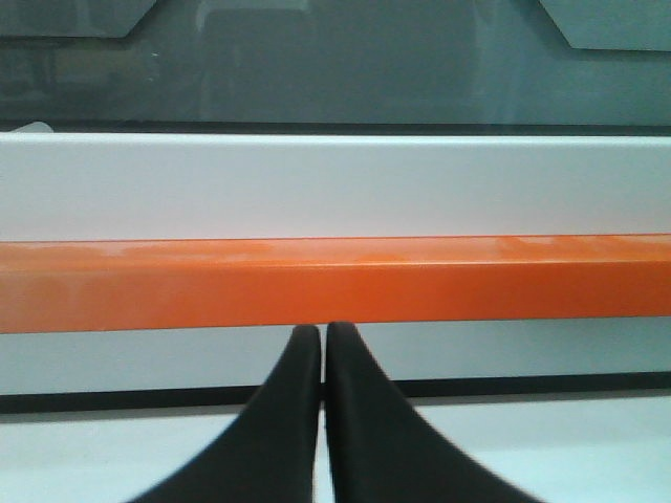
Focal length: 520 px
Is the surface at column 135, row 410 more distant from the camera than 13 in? Nope.
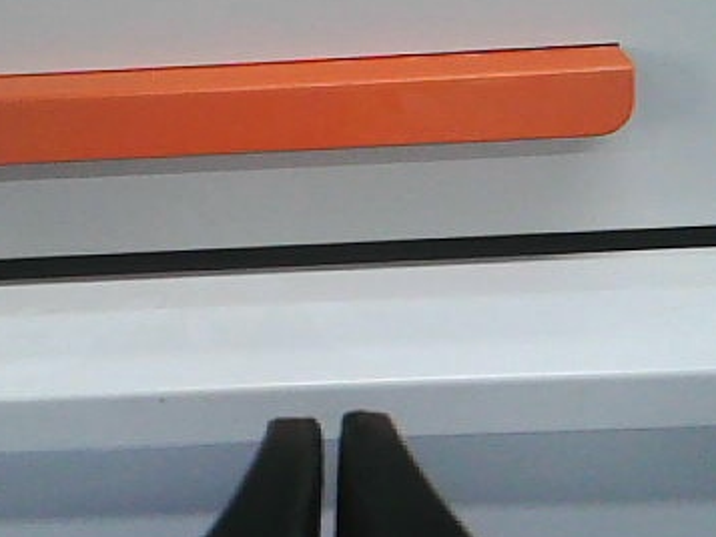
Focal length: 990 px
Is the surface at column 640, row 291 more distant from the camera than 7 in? Yep.
